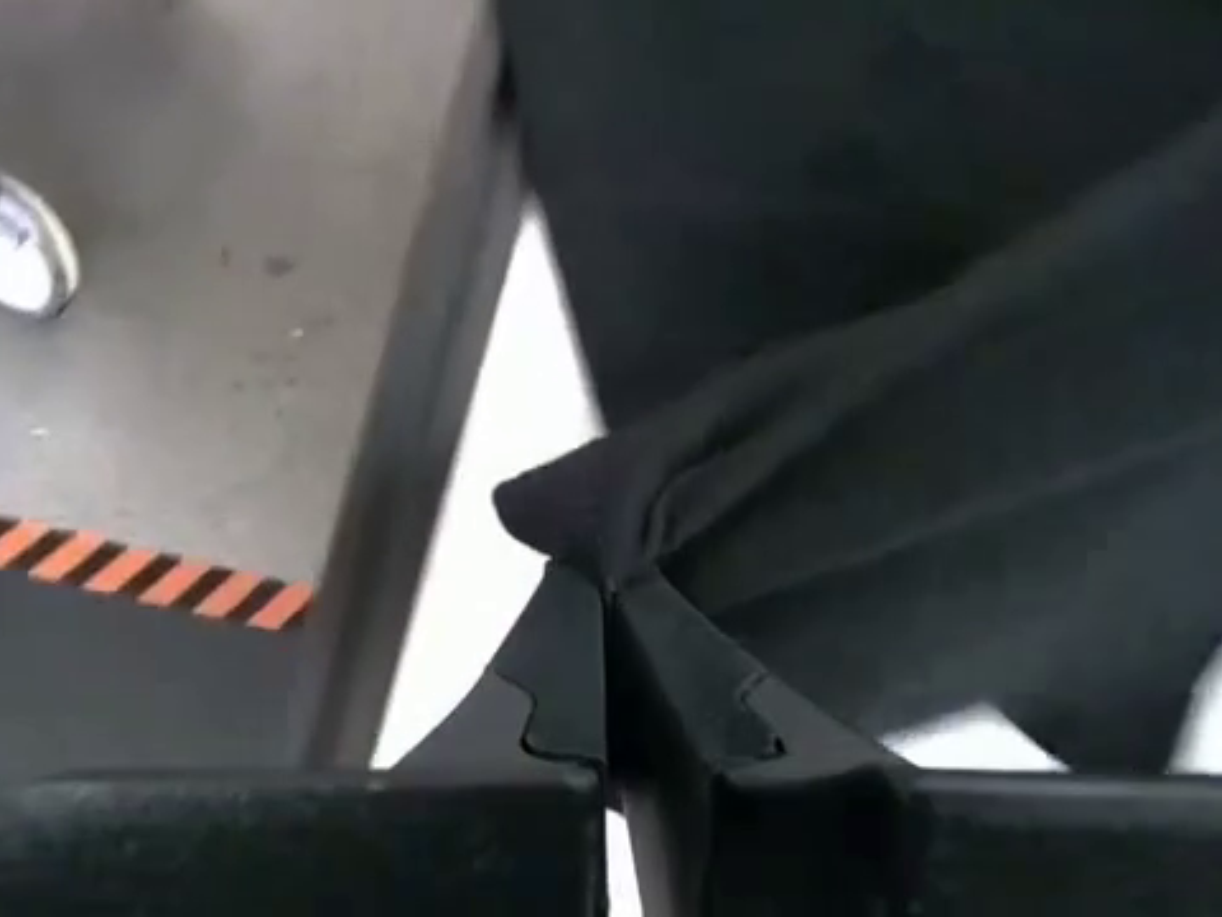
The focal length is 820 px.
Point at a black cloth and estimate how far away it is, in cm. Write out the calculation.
Pixel: (978, 500)
Edges: (924, 295), (1168, 748)
Apparent span = √((1168 - 924)² + (748 - 295)²) = 515 px
Real span ≈ 11.5 cm
Depth = focal length · real span / apparent span = 820 · 11.5 / 515 = 18.3 cm
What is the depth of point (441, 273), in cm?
17.9
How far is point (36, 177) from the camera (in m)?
0.92
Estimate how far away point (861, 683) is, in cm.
17.2
